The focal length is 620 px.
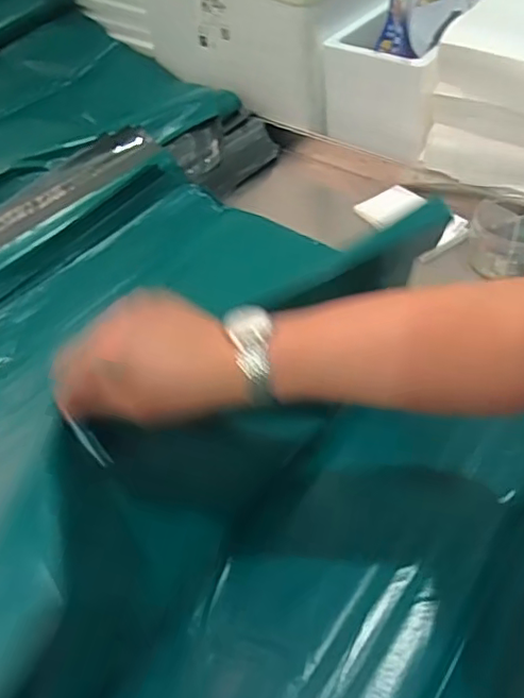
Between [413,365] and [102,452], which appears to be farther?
[102,452]

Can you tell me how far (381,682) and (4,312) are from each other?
0.484 metres

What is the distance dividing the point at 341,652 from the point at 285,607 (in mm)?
51

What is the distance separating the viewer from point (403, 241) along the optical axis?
0.488 meters

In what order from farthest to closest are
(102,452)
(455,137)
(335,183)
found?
(335,183) → (455,137) → (102,452)

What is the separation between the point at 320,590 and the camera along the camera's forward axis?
494mm

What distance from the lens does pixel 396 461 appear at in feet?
1.816

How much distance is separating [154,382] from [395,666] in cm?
26.3

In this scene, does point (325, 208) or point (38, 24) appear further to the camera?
point (38, 24)

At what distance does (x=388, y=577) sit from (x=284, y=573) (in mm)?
81

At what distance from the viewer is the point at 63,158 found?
0.768 meters

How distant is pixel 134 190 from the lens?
29.23 inches

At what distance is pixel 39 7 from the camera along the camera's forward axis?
99.8 cm

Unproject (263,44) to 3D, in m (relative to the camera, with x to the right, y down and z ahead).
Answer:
(0.002, -0.420, 0.815)

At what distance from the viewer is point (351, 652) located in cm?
46.5

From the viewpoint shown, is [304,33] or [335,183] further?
[335,183]

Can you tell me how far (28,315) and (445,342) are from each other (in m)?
0.458

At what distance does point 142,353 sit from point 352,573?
25.1cm

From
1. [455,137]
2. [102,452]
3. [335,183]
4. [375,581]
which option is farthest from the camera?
[335,183]

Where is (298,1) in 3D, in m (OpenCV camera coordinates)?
(0.044, -0.429, 0.724)

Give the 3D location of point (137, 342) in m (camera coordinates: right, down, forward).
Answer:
(-0.075, -0.005, 0.386)

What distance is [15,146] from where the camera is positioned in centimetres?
87.7

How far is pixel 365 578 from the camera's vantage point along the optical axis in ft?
1.622
